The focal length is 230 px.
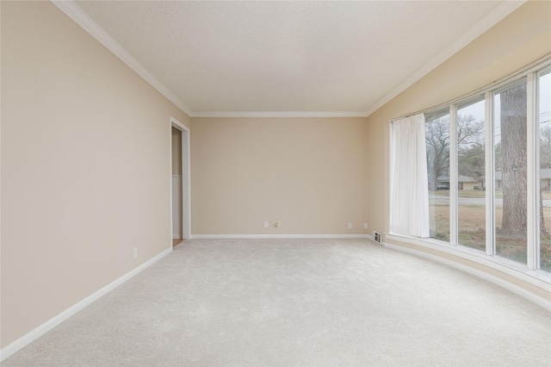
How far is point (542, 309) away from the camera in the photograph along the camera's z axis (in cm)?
213

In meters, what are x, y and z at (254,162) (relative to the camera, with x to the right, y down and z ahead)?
(-0.47, -0.47, 5.13)

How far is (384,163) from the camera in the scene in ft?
14.8

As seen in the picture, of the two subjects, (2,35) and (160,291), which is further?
(160,291)

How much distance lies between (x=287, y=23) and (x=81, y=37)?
1975mm

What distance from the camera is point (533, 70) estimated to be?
2346mm

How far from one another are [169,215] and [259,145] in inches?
91.2

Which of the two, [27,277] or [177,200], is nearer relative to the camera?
[27,277]

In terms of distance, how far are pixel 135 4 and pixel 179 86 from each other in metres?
1.73

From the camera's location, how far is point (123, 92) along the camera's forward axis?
9.37 feet

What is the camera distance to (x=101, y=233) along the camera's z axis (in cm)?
246

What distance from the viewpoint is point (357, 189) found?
5148mm

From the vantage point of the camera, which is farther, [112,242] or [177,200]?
[177,200]

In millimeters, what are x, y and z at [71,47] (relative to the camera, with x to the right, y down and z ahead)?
(-1848, -1226, 2104)

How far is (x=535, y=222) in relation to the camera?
2408mm

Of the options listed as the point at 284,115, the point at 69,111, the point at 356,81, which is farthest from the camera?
the point at 284,115

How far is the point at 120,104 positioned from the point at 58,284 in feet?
6.55

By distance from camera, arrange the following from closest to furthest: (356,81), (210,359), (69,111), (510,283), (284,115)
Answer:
(210,359)
(69,111)
(510,283)
(356,81)
(284,115)

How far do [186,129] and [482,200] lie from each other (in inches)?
201

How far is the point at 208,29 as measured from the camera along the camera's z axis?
7.63ft

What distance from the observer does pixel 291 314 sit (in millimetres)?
2086

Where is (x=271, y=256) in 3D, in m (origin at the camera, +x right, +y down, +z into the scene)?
(-0.06, 1.20, 3.83)

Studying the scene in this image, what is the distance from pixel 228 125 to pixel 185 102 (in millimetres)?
1012
